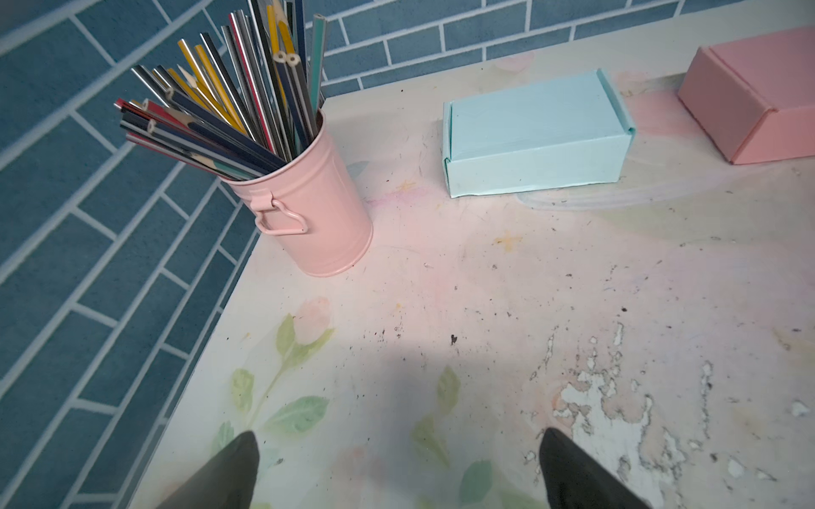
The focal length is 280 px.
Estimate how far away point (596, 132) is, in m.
0.240
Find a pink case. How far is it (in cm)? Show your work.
Pixel: (304, 202)
Edge pixels: (267, 234), (352, 182)
Apparent span = √((352 − 267)² + (234 − 182)²) = 100 px
True span ≈ 8.5 cm
Depth = focal length × true span / apparent span = 280 × 8.5 / 100 = 23.8 cm
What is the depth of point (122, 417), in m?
0.271
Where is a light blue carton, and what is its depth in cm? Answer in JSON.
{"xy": [544, 135], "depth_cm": 25.5}
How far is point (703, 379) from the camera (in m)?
0.172
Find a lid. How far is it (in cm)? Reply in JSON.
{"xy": [556, 112], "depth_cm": 26.7}
